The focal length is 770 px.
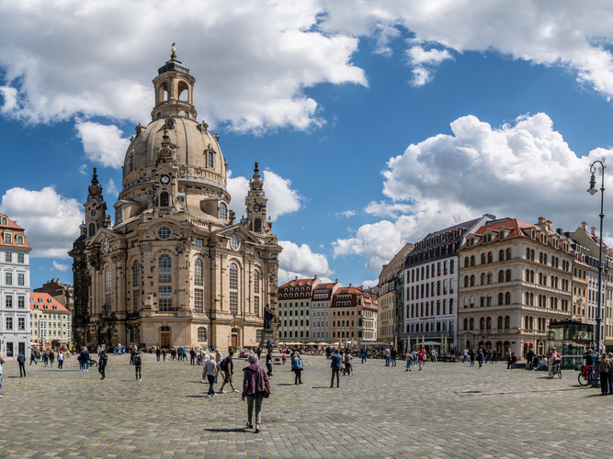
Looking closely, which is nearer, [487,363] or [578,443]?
[578,443]

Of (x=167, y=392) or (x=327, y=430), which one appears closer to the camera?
(x=327, y=430)

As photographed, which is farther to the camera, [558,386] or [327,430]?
[558,386]

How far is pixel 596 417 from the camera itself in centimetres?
2037

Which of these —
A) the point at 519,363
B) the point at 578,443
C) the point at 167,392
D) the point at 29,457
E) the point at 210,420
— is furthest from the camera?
the point at 519,363

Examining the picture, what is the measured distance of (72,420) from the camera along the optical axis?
1859 centimetres

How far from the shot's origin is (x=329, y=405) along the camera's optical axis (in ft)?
76.2

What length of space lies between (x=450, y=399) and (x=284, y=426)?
946 centimetres

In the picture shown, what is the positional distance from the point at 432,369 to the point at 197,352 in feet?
87.9

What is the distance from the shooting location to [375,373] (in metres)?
45.0

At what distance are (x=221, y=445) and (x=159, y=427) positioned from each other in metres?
3.14

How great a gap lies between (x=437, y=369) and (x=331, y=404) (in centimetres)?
2874

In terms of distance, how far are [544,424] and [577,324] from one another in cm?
3451

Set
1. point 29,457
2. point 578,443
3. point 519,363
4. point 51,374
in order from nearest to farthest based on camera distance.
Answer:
point 29,457 → point 578,443 → point 51,374 → point 519,363

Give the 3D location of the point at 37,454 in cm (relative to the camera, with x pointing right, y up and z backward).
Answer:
(-485, -406, -1350)

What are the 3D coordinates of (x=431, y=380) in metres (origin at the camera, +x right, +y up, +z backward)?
(5.86, -7.17, -37.13)

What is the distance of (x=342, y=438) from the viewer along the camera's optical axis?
52.6 feet

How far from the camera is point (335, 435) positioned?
16.4 m

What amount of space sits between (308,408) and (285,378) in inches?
669

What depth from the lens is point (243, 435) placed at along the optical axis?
16241 mm

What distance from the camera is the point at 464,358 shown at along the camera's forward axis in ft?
219

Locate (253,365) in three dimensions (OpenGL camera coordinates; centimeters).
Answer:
(-117, -294, -1655)

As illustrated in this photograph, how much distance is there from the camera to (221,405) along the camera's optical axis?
75.5 ft
